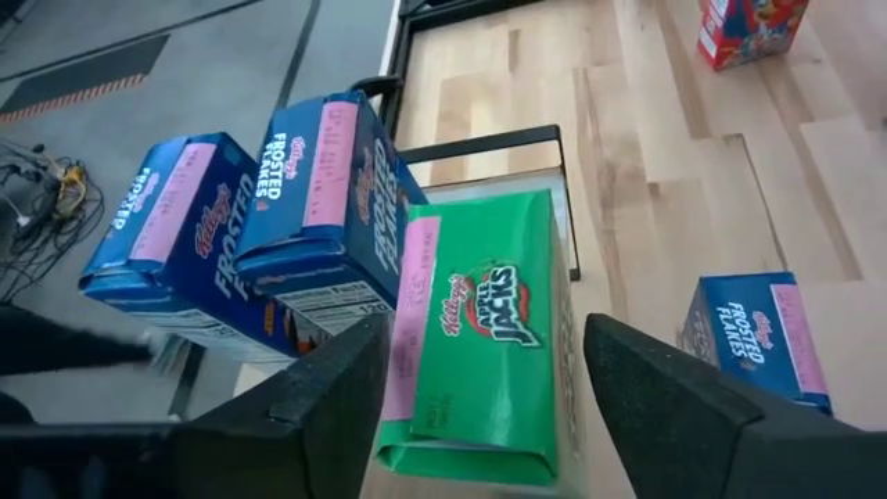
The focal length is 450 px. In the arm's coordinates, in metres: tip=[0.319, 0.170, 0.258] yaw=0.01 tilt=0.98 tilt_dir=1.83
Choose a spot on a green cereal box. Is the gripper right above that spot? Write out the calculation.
Green cereal box: at (488, 277)
Spot straight below the gripper: (488, 332)
Gap right in the image ≈ 0.003 m
Gap up in the image ≈ 0.009 m
Image right, in the arm's axes = (cos(yaw), sin(yaw)) = (cos(0.01), sin(0.01)) = (1.000, 0.010)
Image up, in the arm's axes = (-sin(yaw), cos(yaw)) = (-0.010, 1.000)
Move = gap right × image right + gap up × image up = 0.003 × (1.000, 0.010) + 0.009 × (-0.010, 1.000) = (0.003, 0.009) m
New position = tip + move = (0.319, 0.170) + (0.003, 0.009) = (0.322, 0.179) m
Length of the move = √(0.003² + 0.009²) = 0.009 m
Lined up (within 0.02 m)? 0.009 < 0.02, so yes
